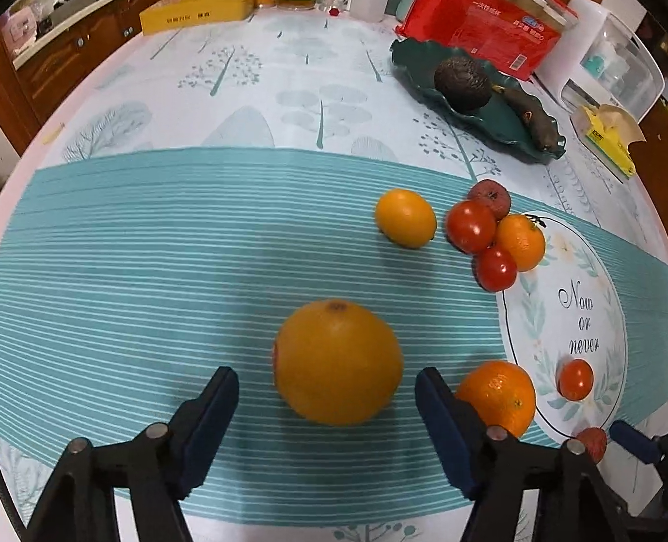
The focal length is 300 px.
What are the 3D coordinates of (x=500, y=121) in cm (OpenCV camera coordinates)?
(18.9, -17.3, 27.1)

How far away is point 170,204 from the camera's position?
16.5 centimetres

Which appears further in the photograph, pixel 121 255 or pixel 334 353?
pixel 121 255

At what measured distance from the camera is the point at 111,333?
126 mm

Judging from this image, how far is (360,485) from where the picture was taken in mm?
116

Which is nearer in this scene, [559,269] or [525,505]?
[525,505]

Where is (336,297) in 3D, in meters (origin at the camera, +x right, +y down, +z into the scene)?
(0.001, 0.014, 0.156)

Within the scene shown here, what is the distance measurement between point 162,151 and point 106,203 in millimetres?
56

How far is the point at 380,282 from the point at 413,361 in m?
0.046

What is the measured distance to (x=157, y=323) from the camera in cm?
13.3

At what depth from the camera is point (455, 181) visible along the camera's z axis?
21.2 centimetres

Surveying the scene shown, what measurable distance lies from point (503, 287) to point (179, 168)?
0.225 meters

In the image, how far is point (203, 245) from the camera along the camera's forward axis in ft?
0.512

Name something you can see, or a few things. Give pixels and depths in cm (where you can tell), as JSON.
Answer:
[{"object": "tabletop", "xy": [131, 258], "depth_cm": 14.6}, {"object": "smaller orange", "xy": [497, 398], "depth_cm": 11.2}, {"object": "green plate", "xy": [479, 107]}, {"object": "large orange", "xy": [339, 362], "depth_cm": 9.6}]

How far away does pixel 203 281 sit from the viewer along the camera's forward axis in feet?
0.484

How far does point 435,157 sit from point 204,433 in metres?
0.237

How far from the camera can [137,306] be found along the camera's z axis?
0.135m

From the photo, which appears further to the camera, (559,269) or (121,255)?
(559,269)
